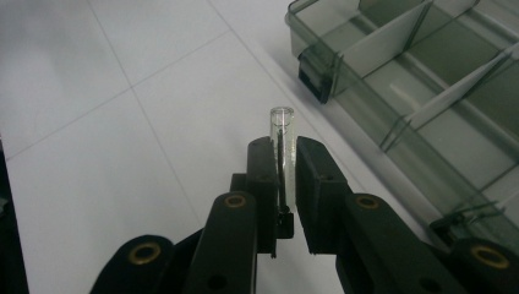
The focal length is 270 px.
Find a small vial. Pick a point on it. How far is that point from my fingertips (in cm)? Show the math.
Where the fingertips would meet: pixel (279, 167), depth ≈ 11.2 cm
Small vial: pixel (282, 113), depth ≈ 9.3 cm
Forward = object depth − fingertip depth = 9.3 − 11.2 = -1.9 cm
Right of the fingertips ≈ -0.1 cm
Down from the fingertips ≈ -2.0 cm
Total distance = √(forward² + right² + down²) = √((-1.9)² + (-0.1)² + (-2.0)²) = 2.8 cm
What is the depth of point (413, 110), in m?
0.168
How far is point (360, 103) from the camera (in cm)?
14.6
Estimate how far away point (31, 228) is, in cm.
17.4
